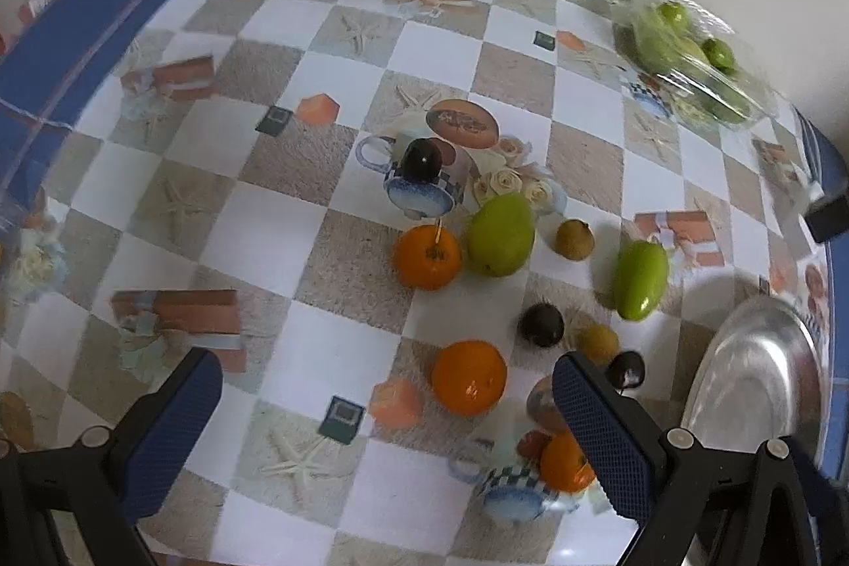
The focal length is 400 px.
The small orange at (426, 252) is roughly 4 centimeters across.
The distance from the camera to the small orange at (426, 252) is 21 centimeters.
